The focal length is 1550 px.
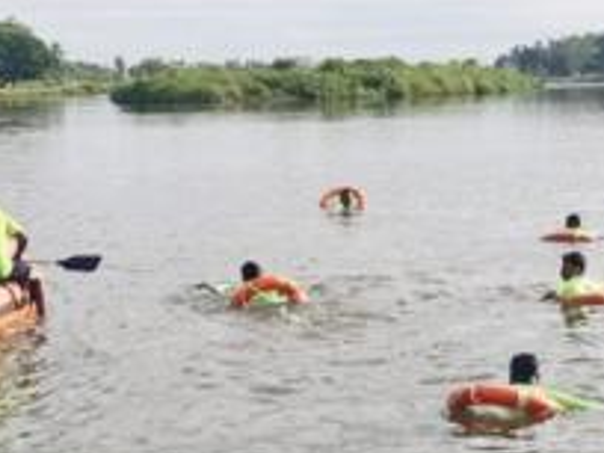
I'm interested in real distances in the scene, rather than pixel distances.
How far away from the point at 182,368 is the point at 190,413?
7.51 ft

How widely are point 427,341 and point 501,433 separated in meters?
4.99

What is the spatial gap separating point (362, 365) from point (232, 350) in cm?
178

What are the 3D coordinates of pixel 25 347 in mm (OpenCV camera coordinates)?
(-3425, 1506, 18976)

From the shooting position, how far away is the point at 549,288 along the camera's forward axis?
77.5 ft

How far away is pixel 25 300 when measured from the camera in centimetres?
2059

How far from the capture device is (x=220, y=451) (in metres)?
14.0

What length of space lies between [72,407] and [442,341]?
5.52m

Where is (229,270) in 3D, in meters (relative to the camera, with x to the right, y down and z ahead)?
(-1.24, 0.76, 26.42)

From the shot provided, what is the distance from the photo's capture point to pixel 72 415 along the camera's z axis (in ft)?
50.4

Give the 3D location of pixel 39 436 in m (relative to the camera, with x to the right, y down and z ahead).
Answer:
(-2.47, 1.98, 14.46)

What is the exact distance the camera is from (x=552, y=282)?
959 inches

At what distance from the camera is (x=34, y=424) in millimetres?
14930

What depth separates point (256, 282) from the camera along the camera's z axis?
21.5 metres

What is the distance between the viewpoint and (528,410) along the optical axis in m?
14.8

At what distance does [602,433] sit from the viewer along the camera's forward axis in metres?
14.6
